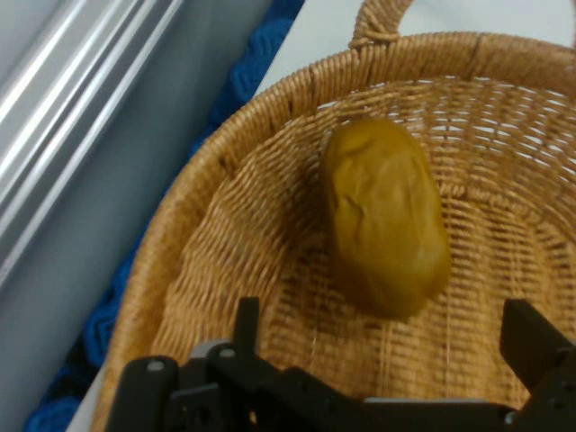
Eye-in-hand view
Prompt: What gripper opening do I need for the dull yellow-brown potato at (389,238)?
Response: Looks like 0.046 meters.

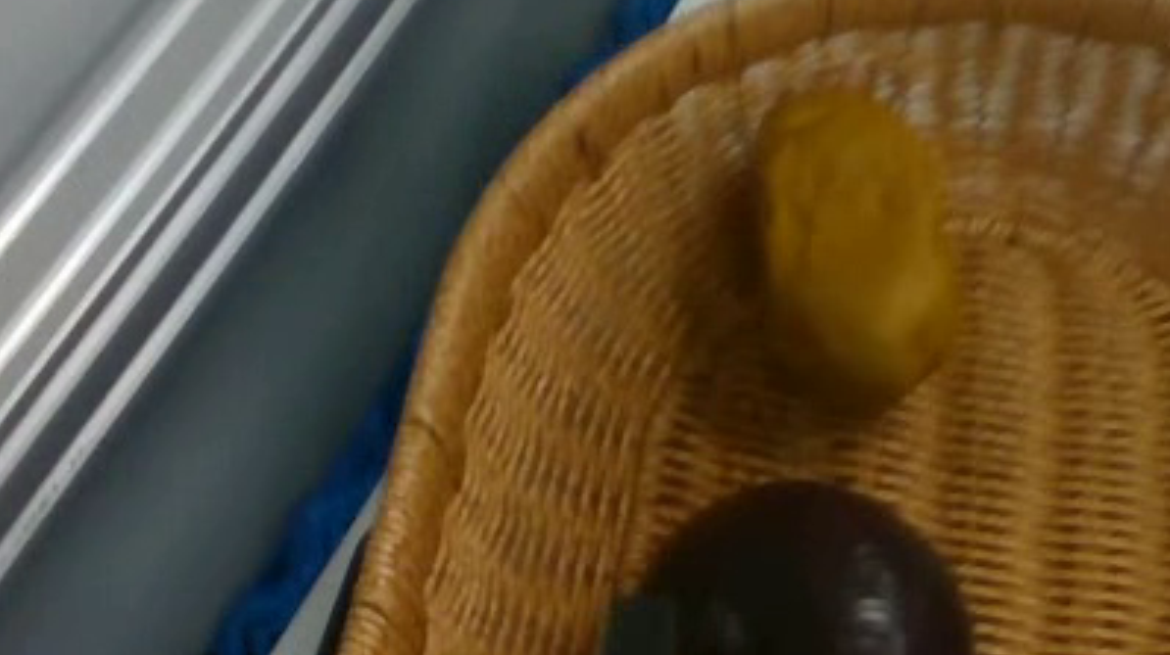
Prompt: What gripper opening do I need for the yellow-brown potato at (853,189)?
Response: Looks like 0.047 meters.

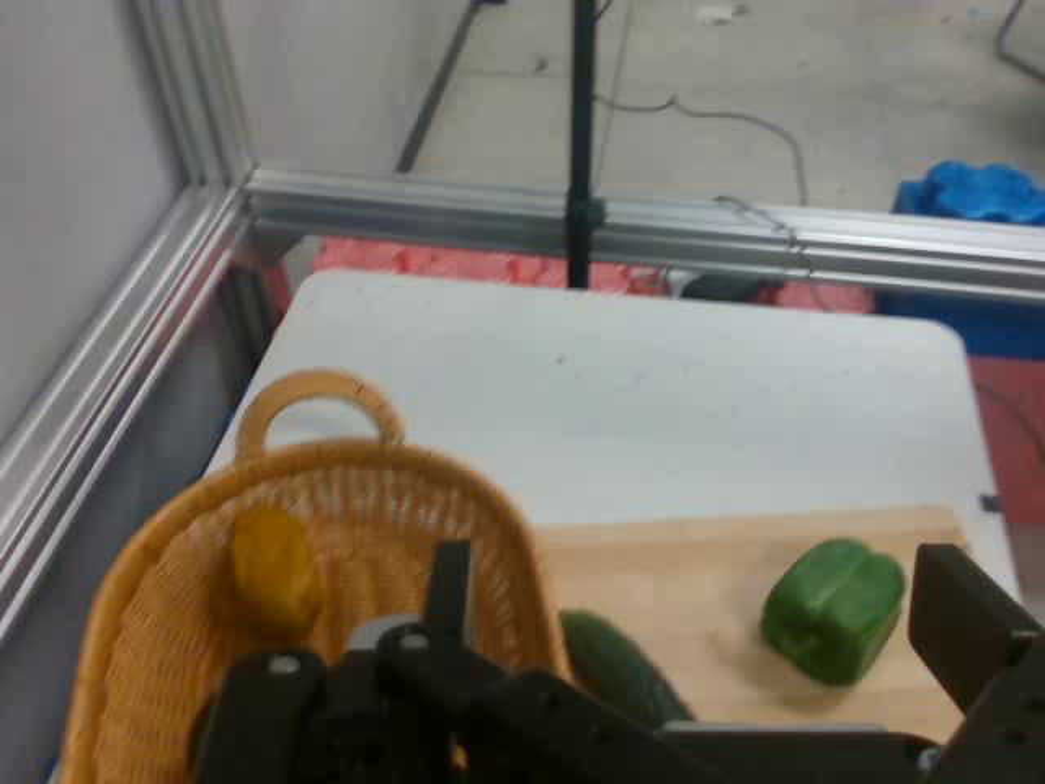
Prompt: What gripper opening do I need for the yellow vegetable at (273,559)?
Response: Looks like 0.049 meters.

